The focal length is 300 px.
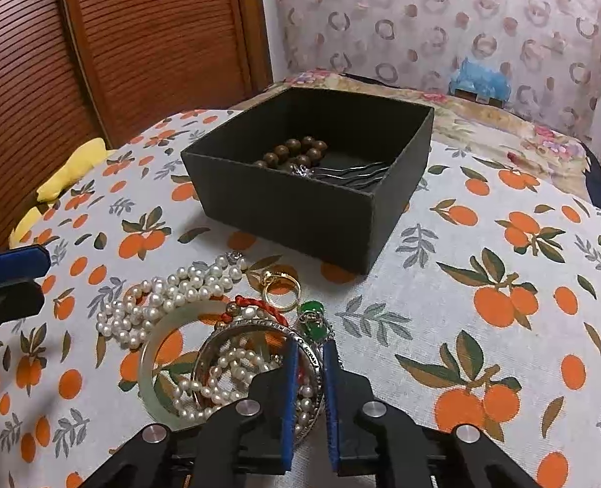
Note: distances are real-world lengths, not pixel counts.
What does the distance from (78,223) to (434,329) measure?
323 mm

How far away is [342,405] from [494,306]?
0.372 ft

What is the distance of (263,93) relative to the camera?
46.86 inches

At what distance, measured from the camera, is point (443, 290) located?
0.492 ft

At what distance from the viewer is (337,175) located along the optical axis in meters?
0.23

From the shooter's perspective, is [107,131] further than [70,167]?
Yes

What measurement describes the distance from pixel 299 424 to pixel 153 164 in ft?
0.99

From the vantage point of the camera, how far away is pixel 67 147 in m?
0.67

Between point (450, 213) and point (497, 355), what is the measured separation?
0.345 feet

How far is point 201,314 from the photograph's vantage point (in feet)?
0.52

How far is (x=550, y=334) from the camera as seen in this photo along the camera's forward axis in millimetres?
119

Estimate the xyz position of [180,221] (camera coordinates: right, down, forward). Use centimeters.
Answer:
(-9.2, -1.8, 21.9)

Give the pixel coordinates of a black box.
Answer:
(312, 174)

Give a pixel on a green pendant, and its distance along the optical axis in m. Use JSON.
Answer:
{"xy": [312, 316], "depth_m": 0.136}

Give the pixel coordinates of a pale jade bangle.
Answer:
[155,361]

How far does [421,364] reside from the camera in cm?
12.4

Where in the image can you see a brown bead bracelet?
(294, 153)

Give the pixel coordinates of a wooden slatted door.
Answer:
(66, 43)

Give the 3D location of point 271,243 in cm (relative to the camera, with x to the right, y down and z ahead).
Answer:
(-1.8, 0.0, 18.9)

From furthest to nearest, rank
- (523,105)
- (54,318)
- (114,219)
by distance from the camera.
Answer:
(523,105) > (114,219) > (54,318)

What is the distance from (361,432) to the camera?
0.07 metres

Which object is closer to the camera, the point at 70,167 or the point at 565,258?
the point at 565,258

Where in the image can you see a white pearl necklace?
(164, 298)
